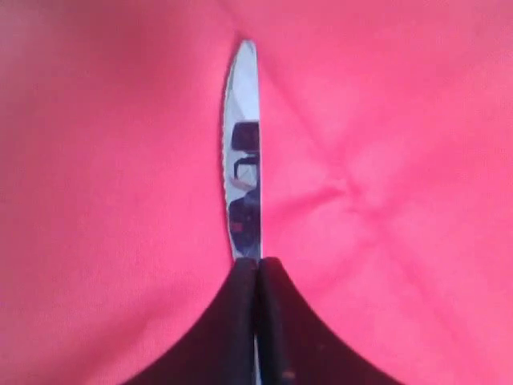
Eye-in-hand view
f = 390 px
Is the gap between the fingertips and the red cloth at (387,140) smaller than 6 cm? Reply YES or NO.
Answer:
NO
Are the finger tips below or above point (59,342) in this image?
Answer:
above
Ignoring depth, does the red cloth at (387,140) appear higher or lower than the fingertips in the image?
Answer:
higher
